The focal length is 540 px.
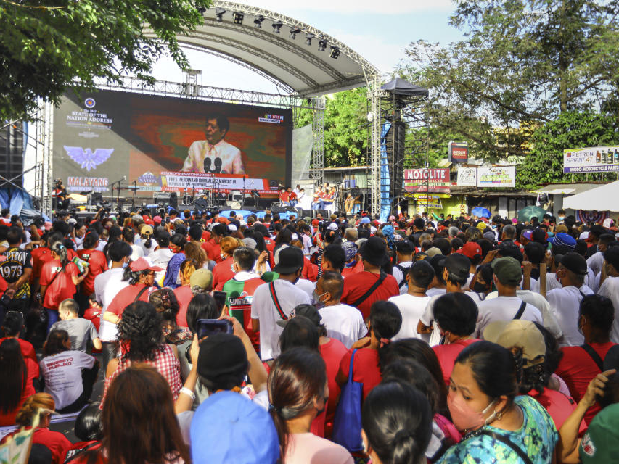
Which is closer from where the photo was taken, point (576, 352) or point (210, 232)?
point (576, 352)

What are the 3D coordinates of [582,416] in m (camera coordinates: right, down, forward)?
(1.07, 0.73, 2.13)

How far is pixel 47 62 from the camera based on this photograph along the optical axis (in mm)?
7683

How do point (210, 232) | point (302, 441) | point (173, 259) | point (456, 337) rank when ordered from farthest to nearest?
point (210, 232) → point (173, 259) → point (456, 337) → point (302, 441)

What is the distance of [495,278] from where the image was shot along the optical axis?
3667 mm

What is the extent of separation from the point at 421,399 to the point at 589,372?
1761 mm

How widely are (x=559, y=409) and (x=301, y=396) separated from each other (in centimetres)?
124

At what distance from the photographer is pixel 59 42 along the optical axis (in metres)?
6.48

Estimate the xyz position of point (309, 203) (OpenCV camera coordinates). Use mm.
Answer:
(-4, -1195, 22394)

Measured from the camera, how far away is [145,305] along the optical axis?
2.95 meters

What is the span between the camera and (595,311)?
3.13 meters

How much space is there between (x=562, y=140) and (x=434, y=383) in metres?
24.8

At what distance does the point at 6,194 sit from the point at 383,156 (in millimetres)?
13285

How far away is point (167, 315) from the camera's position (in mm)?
3592

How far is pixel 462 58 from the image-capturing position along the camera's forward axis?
1014 inches

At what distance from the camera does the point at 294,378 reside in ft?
6.51

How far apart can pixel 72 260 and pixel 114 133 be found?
18.3 meters

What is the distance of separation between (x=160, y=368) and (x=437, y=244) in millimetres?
4112

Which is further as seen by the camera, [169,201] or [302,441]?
[169,201]

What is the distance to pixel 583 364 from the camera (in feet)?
9.85

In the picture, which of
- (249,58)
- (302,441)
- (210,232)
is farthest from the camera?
(249,58)

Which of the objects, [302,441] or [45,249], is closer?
[302,441]

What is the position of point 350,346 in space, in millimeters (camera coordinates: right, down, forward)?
(266, 742, 3470)
